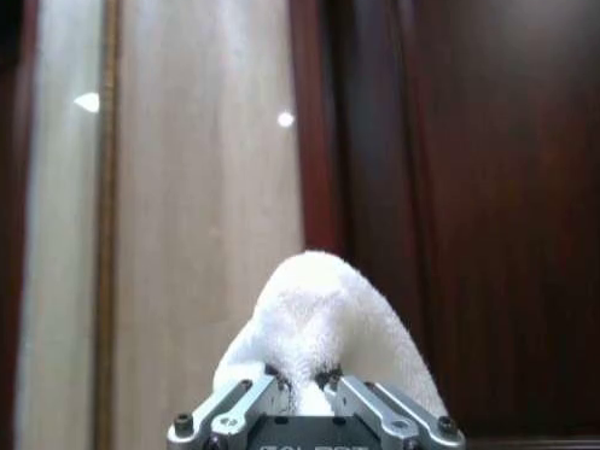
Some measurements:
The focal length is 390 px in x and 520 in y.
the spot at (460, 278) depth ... 75.7 centimetres
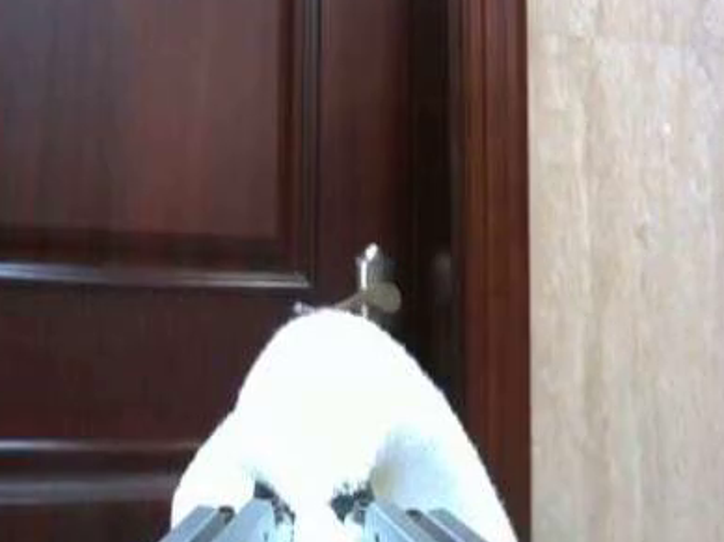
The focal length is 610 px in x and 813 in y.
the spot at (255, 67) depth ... 69.7 centimetres
